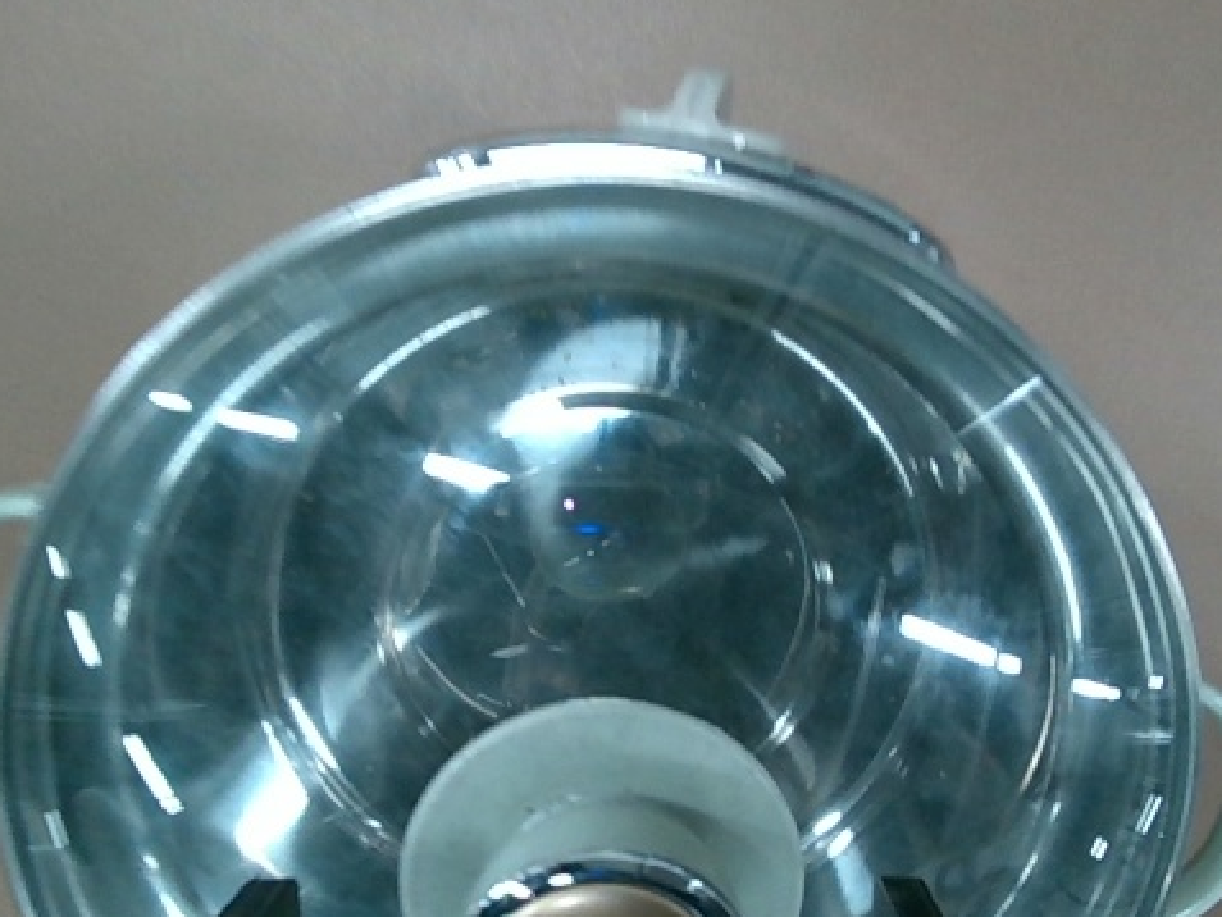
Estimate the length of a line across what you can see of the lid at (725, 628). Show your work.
Actual size ~ 23.7 cm
Opposite edges: (8, 628), (1187, 628)
Size in the image = 1187 - 8 = 1179 px
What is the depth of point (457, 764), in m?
0.166
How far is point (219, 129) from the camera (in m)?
0.292
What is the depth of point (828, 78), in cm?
29.6
